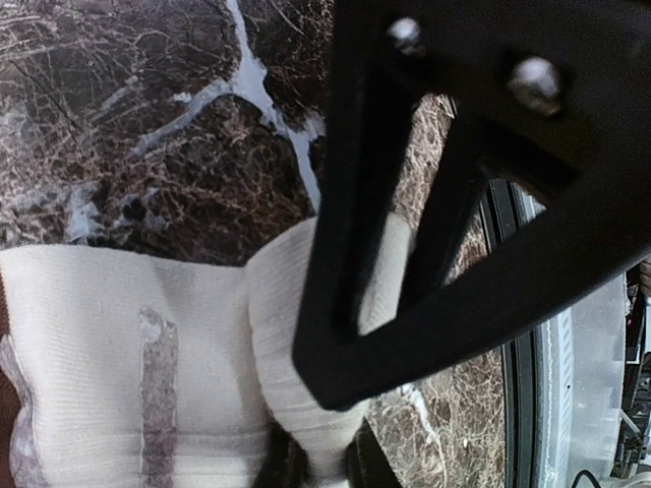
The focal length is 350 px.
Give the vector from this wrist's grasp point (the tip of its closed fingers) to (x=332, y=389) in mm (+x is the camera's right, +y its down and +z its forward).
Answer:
(0, -27, -30)

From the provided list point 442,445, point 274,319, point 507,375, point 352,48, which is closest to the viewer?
point 352,48

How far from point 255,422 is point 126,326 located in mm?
41

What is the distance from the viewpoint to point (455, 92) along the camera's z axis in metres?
0.05

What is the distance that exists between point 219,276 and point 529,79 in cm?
8.1

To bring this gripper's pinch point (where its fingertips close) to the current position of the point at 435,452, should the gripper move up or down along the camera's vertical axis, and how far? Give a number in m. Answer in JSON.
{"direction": "down", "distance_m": 0.040}

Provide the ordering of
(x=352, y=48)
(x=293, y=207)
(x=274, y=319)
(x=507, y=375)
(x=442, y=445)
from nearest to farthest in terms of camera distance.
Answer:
1. (x=352, y=48)
2. (x=274, y=319)
3. (x=293, y=207)
4. (x=442, y=445)
5. (x=507, y=375)

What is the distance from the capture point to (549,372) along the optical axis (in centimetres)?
20.2

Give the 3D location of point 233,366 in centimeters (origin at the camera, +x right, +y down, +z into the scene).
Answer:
(-2.1, 3.1, 8.4)

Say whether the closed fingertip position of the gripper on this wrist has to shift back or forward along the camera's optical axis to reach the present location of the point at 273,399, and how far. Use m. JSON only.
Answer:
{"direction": "back", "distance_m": 0.017}

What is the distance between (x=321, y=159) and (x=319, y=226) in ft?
0.19

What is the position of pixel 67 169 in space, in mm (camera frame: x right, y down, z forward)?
(-63, -19, 71)

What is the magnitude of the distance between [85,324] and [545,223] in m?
0.09

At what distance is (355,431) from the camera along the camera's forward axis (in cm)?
7.4

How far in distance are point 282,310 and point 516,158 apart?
2.71 inches

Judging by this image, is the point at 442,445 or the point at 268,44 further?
the point at 442,445

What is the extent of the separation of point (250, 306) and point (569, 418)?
0.32 metres

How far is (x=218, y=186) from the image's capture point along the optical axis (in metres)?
0.09

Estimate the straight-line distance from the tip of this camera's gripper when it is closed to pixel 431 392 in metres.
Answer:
0.06

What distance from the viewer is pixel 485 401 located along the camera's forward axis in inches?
6.19

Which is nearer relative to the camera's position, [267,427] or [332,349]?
[332,349]

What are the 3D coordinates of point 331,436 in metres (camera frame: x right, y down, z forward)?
(0.003, 0.044, 0.072)

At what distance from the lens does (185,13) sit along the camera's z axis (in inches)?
3.59

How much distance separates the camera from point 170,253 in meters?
0.09

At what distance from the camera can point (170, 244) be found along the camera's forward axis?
0.09 m

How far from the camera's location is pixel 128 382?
0.229 ft

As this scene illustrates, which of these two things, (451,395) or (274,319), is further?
(451,395)
